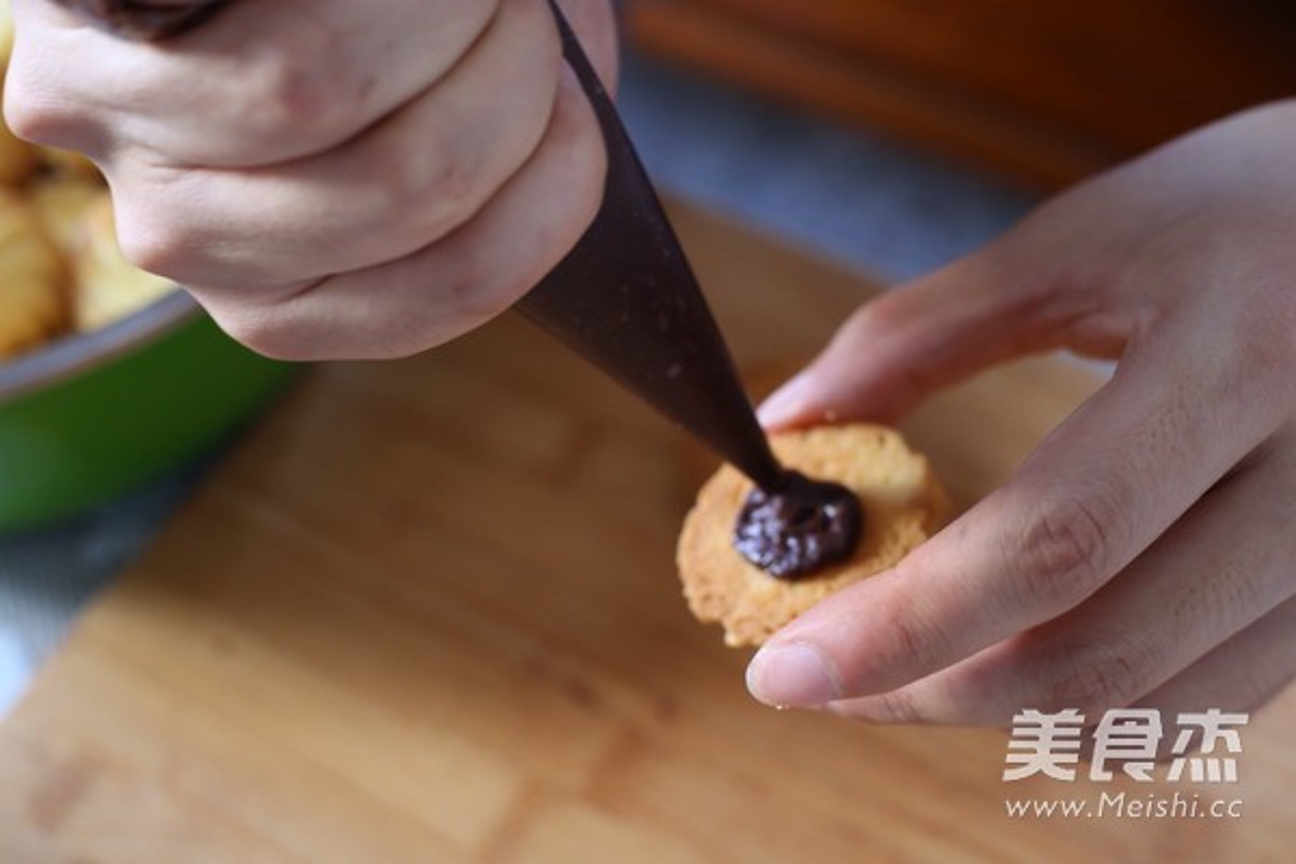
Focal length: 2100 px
The chocolate filling lies at roughly thirty centimetres from the camera.
Comparing the round cookie near column 819, row 459 with the spot at pixel column 1169, row 495, the nearer to the camera is the spot at pixel column 1169, row 495.
Seen from the camera, the spot at pixel column 588, row 707 lies further off than the spot at pixel column 945, row 692 by about six centimetres.
In this image, the depth of the spot at pixel column 1277, row 579 is roughly twenty-eight centimetres.
